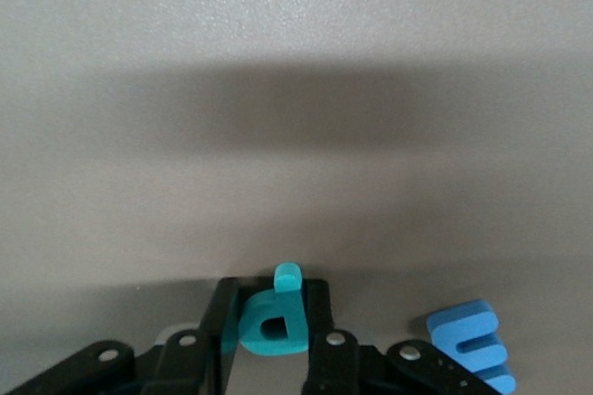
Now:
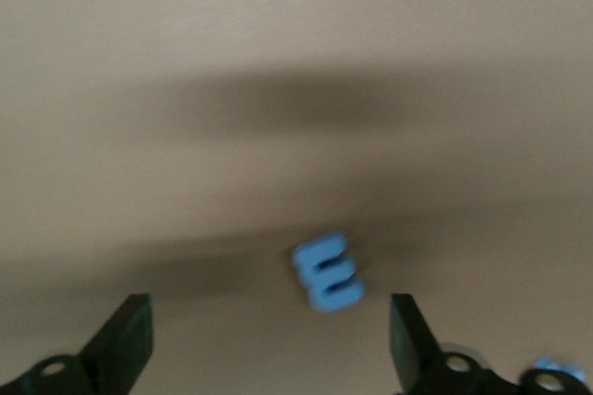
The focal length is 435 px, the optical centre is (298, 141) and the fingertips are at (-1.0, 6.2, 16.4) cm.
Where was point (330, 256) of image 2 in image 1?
[481, 333]
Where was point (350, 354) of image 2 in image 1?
out of view
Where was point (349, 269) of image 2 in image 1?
[503, 350]
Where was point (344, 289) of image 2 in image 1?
[496, 374]
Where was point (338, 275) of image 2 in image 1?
[490, 357]
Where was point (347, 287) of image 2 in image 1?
[500, 372]
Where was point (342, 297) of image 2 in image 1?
[499, 383]
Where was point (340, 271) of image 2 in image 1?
[493, 352]
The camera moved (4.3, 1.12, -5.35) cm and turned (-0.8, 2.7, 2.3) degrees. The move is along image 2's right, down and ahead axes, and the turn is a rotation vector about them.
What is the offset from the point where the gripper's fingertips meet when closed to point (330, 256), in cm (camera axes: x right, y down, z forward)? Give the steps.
Same point in image 1: (481, 333)
Lens distortion: small
With the camera's turn undone = (481, 333) rotated by (0.8, -2.7, -2.3) degrees = (464, 315)
Disparity in x = 464 - 330 = 134 px
Pixels from centre = 464 - 298 = 166 px
Depth = (focal length * move right - pixels from centre * move ahead) / disparity = (435 * 4.3 - 166 * (-5.35)) / 134 = (1870.5 - (-888.1)) / 134 = 2758.6 / 134 = 20.6 cm
Right of the camera = (x - centre x) * depth / focal length = (330 - 298) * 20.6 / 435 = 1.5 cm
Down from the camera = (y - centre y) * depth / focal length = (256 - 141) * 20.6 / 435 = 5.4 cm
From the fingertips = (right, down, depth) - fingertips = (1.5, 5.4, 20.6) - (-1.0, 6.2, 16.4) = (2.5, -0.8, 4.2) cm
Between the fingers? no
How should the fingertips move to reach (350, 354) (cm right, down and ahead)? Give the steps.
Same point in image 1: out of view, so can't triangulate
Depth: about 23.1 cm
Right of the camera = (x - centre x) * depth / focal length = (350 - 298) * 23.1 / 435 = 2.8 cm
Down from the camera = (y - centre y) * depth / focal length = (354 - 141) * 23.1 / 435 = 11.3 cm
From the fingertips = (right, down, depth) - fingertips = (2.8, 11.3, 23.1) - (-1.0, 6.2, 16.4) = (3.8, 5.1, 6.7) cm
Between the fingers? no
